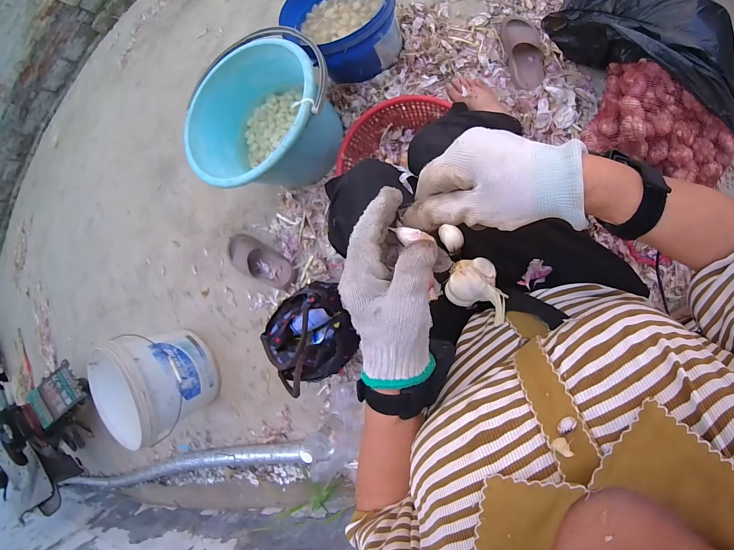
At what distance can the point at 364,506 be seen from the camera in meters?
0.292

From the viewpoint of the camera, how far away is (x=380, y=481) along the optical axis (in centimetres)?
28.5

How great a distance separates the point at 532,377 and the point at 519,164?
14.2 centimetres

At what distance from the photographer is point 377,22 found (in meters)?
0.554

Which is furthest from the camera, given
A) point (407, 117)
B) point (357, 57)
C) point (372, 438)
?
point (407, 117)

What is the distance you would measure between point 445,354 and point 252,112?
2.537 feet

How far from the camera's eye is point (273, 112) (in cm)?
78.5

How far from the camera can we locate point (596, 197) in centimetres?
17.9

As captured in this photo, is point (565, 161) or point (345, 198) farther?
point (345, 198)

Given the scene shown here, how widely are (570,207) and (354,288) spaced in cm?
15.8

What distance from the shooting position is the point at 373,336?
0.855ft

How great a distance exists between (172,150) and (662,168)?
56.66 inches

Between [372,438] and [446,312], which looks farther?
[446,312]

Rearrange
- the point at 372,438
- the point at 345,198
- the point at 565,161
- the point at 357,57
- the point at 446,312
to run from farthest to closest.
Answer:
the point at 357,57 → the point at 345,198 → the point at 446,312 → the point at 372,438 → the point at 565,161

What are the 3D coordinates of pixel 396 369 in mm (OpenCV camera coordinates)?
(22, 75, 267)

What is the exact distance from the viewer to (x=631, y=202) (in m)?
0.171

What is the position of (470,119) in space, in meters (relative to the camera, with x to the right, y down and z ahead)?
(0.143, -0.225, 0.441)

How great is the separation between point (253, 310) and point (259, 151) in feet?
1.430

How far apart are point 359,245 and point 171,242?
1044mm

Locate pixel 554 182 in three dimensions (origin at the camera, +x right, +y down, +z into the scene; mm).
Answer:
(111, -57, 179)

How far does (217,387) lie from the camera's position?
1003mm

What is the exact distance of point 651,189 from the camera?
159 millimetres
